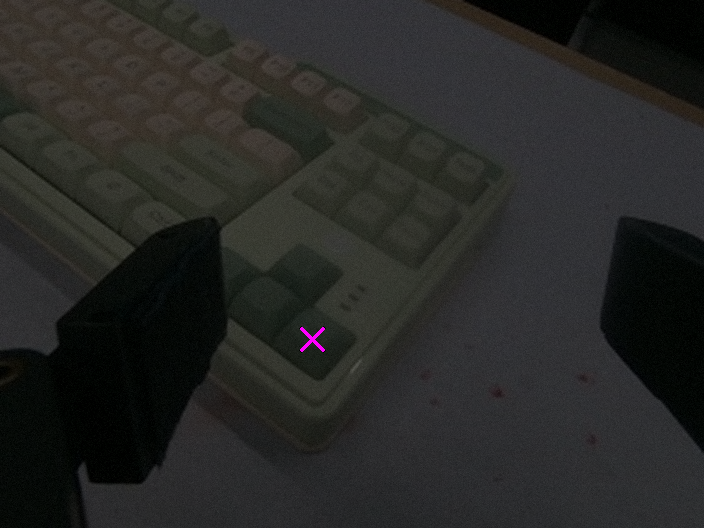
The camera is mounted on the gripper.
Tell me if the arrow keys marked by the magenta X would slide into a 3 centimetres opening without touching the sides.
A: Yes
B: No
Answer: A
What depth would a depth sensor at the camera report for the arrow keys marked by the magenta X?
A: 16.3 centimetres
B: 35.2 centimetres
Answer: A
